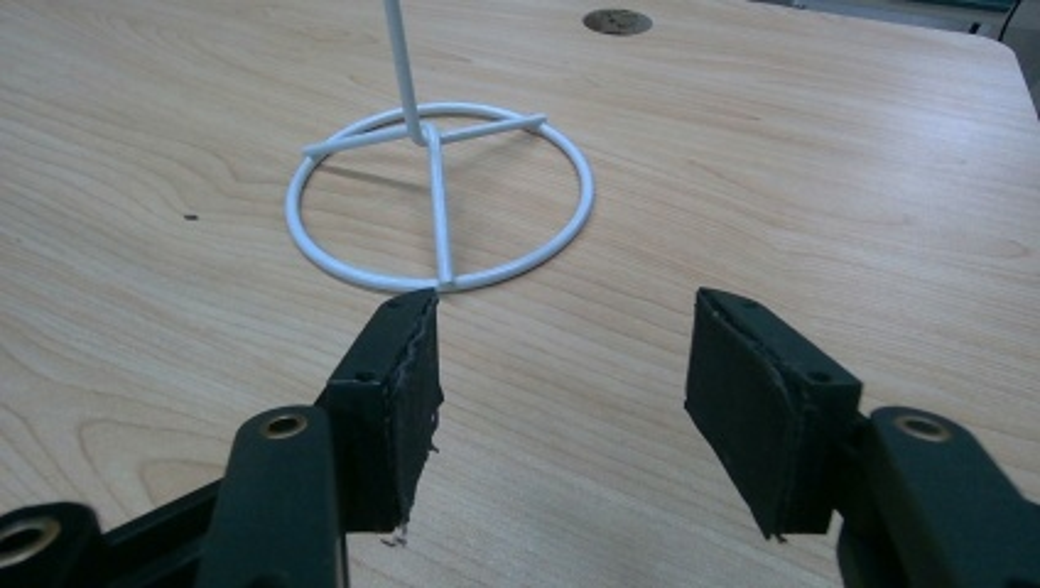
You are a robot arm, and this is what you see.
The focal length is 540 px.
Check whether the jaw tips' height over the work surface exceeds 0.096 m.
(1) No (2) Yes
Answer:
1
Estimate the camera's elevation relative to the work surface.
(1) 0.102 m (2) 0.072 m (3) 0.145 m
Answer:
3
